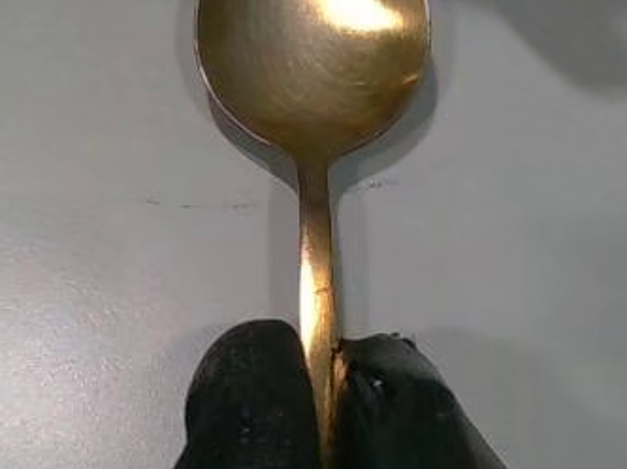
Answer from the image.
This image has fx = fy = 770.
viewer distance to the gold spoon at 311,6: 124 mm
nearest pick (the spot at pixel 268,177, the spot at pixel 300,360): the spot at pixel 300,360
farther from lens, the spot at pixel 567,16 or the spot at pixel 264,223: the spot at pixel 567,16
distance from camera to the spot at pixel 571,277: 127 mm
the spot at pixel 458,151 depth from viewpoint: 135 mm
